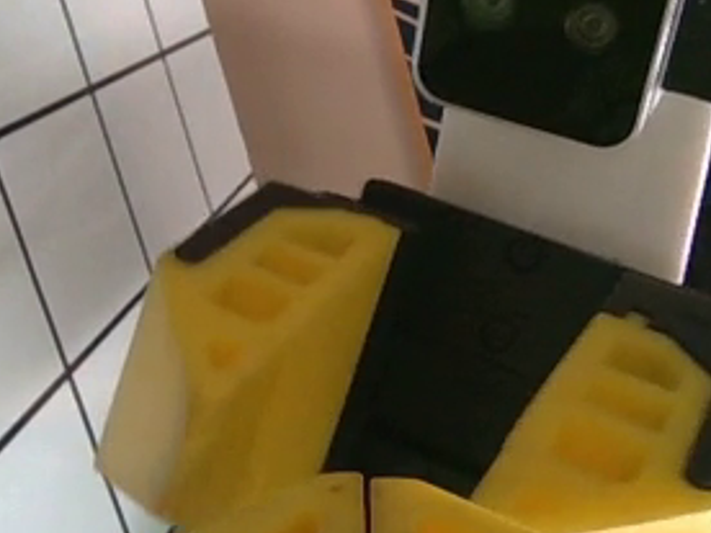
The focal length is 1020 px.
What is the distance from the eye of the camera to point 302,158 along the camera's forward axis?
73.2 cm

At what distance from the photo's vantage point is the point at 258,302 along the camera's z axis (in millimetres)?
147

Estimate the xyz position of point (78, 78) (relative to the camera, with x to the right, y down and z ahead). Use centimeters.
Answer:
(-13.0, -8.8, 47.1)

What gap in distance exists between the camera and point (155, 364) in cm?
13.4

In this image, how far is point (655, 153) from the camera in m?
0.175

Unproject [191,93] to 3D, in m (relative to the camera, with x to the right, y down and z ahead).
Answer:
(-0.098, -0.104, 0.605)

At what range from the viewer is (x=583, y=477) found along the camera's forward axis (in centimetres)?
12.2

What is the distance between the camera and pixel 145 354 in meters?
0.138

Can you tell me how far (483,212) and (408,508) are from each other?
0.361 ft

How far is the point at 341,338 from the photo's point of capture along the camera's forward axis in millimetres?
162

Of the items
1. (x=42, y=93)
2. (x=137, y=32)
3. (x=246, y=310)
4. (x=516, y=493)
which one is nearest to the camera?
(x=516, y=493)

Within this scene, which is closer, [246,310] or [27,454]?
[246,310]

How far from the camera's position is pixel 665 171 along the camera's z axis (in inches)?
6.92

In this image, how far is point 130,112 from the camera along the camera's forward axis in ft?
1.709

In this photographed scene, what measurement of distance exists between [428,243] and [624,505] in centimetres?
7.6

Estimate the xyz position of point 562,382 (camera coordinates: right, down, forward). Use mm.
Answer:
(28, 15, 138)

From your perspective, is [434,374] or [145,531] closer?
[434,374]

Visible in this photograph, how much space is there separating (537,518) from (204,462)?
3.9cm

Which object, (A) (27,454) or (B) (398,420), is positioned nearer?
(B) (398,420)

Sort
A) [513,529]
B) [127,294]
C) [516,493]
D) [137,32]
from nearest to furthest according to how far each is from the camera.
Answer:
[513,529]
[516,493]
[127,294]
[137,32]

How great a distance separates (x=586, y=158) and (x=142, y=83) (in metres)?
0.401

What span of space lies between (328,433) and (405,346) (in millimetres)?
24

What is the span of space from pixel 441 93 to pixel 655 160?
1.52 inches
